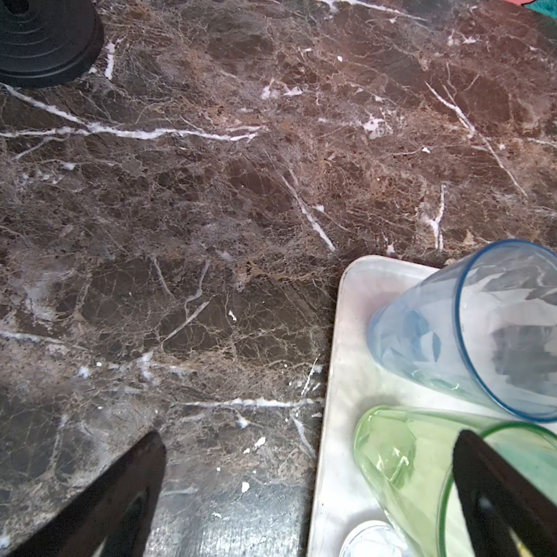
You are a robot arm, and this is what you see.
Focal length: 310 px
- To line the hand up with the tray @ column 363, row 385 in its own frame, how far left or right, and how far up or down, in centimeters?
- Right 4.8 centimeters, down 11.6 centimeters.
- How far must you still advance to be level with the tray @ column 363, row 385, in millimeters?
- About 135 millimeters.
